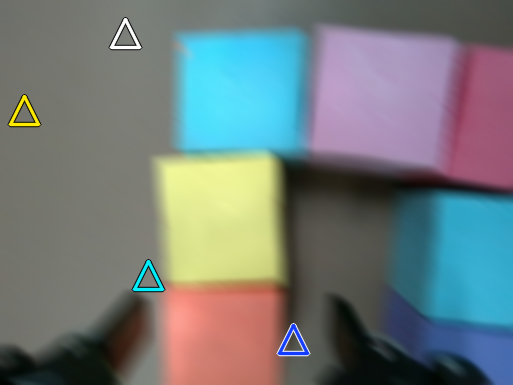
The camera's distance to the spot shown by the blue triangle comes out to 20.7cm.
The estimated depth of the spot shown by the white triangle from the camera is 21.6cm.
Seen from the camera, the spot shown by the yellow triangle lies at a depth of 22.4cm.
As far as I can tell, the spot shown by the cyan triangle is 21.6cm from the camera.
